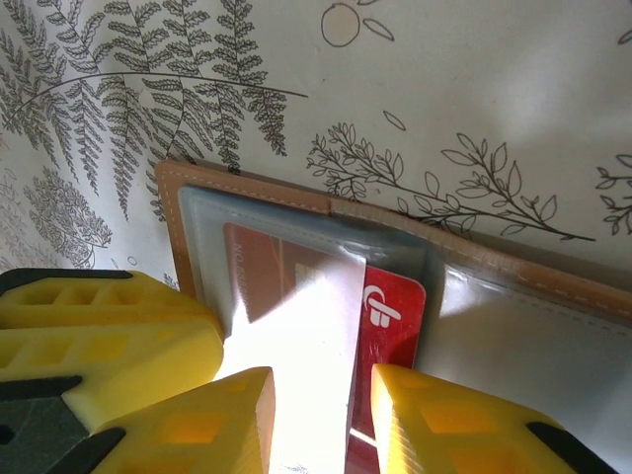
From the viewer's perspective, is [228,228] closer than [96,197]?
Yes

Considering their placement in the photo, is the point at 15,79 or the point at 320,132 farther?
the point at 15,79

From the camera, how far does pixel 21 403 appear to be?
8.1 cm

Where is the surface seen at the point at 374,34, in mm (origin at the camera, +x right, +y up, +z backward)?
(11, 39, -73)

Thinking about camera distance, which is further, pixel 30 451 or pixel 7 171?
pixel 7 171

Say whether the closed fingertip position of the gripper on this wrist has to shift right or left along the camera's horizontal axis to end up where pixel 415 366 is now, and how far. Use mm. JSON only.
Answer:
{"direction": "right", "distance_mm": 22}

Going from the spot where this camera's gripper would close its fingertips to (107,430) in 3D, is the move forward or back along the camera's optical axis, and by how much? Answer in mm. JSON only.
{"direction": "back", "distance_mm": 30}

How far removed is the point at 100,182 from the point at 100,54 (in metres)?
0.051

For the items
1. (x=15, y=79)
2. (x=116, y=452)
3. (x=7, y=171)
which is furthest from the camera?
(x=7, y=171)

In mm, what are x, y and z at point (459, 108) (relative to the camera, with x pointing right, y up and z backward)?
(26, 24, -71)

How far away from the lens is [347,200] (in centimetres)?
9.1

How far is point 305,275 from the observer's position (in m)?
0.093

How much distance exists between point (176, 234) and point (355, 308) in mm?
66

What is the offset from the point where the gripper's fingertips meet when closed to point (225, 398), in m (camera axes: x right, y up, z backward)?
(-0.019, 0.005, 0.020)

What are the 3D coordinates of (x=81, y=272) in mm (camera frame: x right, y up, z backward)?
(-81, -12, -130)

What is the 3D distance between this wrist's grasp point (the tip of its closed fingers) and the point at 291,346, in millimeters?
17

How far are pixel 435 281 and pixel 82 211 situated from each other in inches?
6.16

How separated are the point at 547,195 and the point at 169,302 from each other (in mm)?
106

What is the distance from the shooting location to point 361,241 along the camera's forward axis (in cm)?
8.2

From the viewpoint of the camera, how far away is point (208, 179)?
0.108 m

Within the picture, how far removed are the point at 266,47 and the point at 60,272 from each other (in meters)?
0.101

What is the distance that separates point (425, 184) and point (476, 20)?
0.031 metres

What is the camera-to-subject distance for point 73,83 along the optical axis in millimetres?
131

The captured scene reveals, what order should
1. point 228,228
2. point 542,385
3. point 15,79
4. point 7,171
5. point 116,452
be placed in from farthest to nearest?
point 7,171 > point 15,79 > point 228,228 > point 542,385 > point 116,452

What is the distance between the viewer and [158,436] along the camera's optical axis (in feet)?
0.205

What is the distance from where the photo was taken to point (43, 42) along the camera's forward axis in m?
0.130

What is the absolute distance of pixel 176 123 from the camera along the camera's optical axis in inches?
4.42
